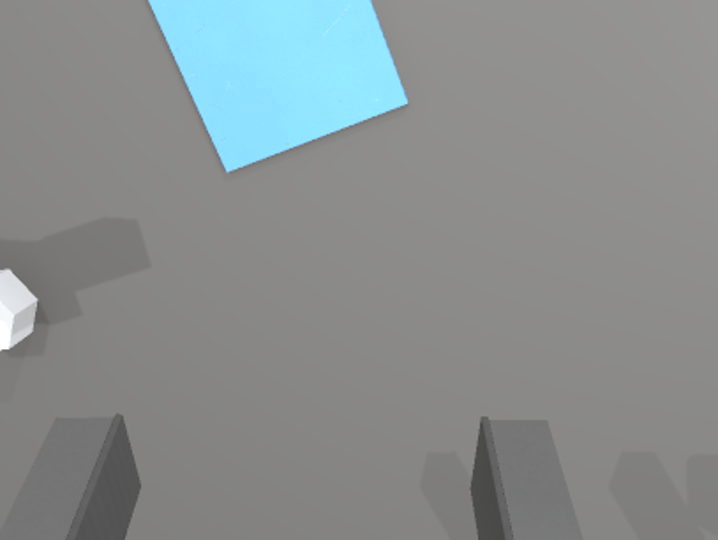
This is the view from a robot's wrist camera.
In this picture, how far from the camera is pixel (498, 159), in centimeters? No need to be exact. Number only.
25
Is pixel (404, 493) farther from the camera than the tile @ (274, 37)? Return a boolean.
True
pixel (226, 122) further than 20 cm from cam
Return a boolean.
True
How much distance separates the camera from pixel (706, 105), in centimeters? No need to be exact. Number only.
23
